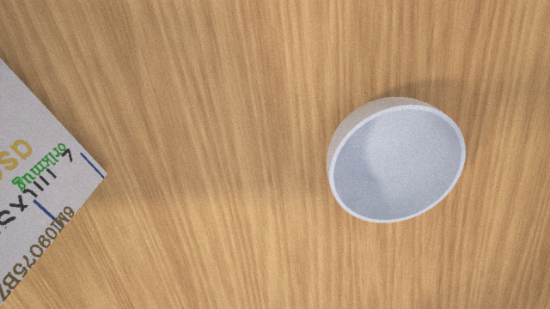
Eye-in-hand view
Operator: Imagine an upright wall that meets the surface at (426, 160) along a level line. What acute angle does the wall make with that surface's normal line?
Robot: 61°
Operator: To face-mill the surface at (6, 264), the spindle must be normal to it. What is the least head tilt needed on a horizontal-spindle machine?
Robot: 12°
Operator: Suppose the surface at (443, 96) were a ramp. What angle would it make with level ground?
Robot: 0°
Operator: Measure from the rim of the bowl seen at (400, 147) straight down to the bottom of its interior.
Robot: 32 millimetres
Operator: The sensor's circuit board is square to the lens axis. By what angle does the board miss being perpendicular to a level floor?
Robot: 61°
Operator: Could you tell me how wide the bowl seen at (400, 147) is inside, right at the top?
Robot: 76 millimetres
